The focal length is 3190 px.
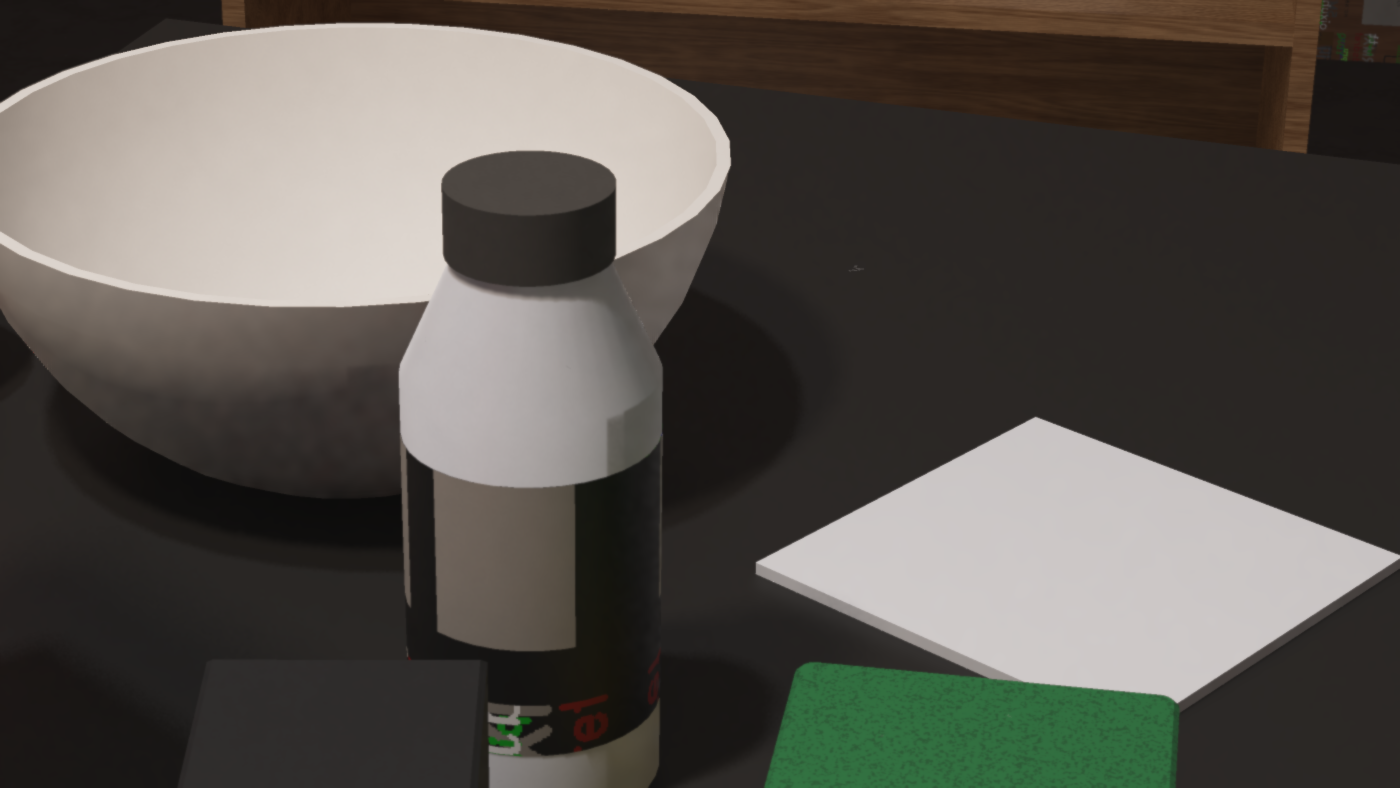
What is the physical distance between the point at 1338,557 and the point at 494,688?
0.652ft

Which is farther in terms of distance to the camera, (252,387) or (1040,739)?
(252,387)

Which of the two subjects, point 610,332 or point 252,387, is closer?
point 610,332

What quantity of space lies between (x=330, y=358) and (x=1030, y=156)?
12.07 inches

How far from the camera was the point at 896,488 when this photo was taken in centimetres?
69.6

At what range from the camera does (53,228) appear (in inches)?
28.51

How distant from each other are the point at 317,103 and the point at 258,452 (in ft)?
0.472

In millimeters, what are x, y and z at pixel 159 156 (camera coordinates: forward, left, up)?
(753, 128, 56)

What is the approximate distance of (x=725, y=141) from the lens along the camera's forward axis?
2.298 ft

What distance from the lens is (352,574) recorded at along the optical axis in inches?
25.91

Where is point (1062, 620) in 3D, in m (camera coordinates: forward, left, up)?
(0.639, -0.073, -0.045)

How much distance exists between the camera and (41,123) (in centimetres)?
72.6

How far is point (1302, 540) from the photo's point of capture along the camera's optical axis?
0.671 metres

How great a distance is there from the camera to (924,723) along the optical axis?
54.7 cm

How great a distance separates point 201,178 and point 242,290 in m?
0.029

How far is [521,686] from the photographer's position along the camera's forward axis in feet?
1.842

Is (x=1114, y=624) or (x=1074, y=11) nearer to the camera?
(x=1114, y=624)
